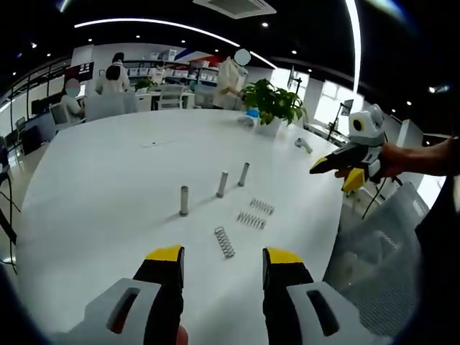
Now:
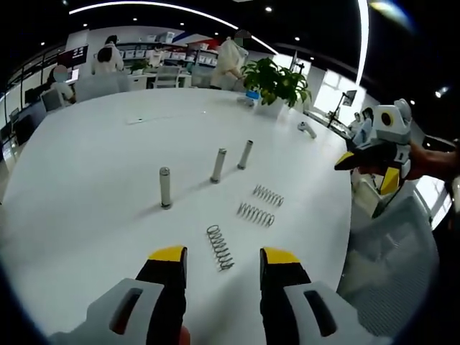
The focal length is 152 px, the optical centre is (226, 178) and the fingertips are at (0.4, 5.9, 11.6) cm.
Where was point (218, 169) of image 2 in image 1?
[222, 186]
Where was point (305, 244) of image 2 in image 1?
[295, 244]
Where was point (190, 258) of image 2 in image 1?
[195, 259]
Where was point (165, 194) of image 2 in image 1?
[184, 205]
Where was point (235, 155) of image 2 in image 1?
[235, 174]
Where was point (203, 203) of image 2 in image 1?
[211, 213]
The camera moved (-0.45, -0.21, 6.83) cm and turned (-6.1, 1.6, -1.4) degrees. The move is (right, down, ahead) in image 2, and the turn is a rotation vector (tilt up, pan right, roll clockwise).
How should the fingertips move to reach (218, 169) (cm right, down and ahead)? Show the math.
Match in image 1: (222, 186)
Lens distortion: small
With the camera's turn undone = (222, 186) rotated by (6.1, -1.6, 1.4) degrees = (218, 170)
Disparity in y = 170 - 169 = 1 px, too small to triangulate
Depth by eye ≈ 23.1 cm
Right of the camera = (x - centre x) × depth / focal length = (218 - 226) × 23.1 / 152 = -1.2 cm
Down from the camera = (y - centre y) × depth / focal length = (169 - 178) × 23.1 / 152 = -1.4 cm
From the fingertips = (right, down, depth) - fingertips = (-1.2, -1.4, 23.1) - (0.4, 5.9, 11.6) = (-1.6, -7.3, 11.5) cm
Between the fingers? no
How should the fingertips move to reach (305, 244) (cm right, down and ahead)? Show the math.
Match in image 1: (295, 244)
Lens distortion: too large to triangulate
Depth by eye ≈ 18.9 cm
Right of the camera ≈ 11.7 cm
Down from the camera ≈ 9.7 cm
From the fingertips = (right, down, depth) - fingertips = (11.7, 9.7, 18.9) - (0.4, 5.9, 11.6) = (11.3, 3.8, 7.3) cm
Between the fingers? no
